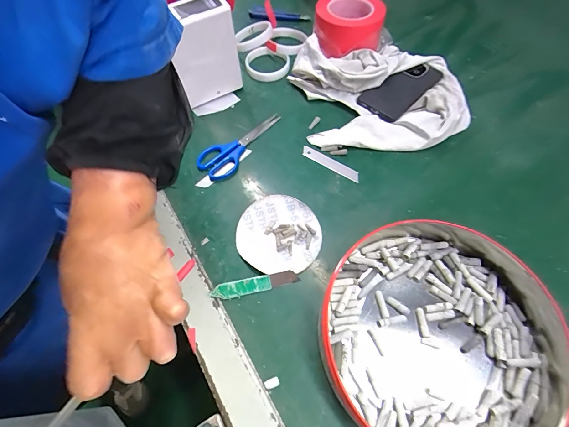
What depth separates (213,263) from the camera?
42.8cm

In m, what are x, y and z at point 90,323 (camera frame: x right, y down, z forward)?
(-0.123, 0.070, 0.199)

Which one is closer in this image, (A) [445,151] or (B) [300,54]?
(A) [445,151]

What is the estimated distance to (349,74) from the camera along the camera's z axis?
549mm

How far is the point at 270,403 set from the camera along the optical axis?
344mm

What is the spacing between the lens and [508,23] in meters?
0.702

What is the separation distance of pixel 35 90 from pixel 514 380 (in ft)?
1.652

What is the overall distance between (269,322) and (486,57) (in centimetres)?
62.2

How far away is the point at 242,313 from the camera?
1.308 feet

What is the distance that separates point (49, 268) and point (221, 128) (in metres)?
0.331

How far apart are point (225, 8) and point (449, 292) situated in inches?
19.85

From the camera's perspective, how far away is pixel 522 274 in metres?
0.387

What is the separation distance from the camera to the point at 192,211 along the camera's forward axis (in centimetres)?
46.9

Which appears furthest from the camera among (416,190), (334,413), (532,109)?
(532,109)

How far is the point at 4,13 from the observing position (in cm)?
17.6

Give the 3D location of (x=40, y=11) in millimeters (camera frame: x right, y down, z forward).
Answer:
(-148, -122, 190)

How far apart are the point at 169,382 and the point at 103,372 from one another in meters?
0.972

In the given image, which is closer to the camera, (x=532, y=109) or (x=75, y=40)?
(x=75, y=40)

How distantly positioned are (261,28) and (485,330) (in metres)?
0.652

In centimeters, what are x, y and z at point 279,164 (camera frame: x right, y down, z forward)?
(-0.9, -8.0, 51.2)

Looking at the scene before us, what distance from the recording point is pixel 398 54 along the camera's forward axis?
57.6 centimetres

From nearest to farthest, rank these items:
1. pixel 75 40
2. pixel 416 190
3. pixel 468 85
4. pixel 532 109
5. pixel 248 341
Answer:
pixel 75 40 → pixel 248 341 → pixel 416 190 → pixel 532 109 → pixel 468 85

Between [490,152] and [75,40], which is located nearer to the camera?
[75,40]
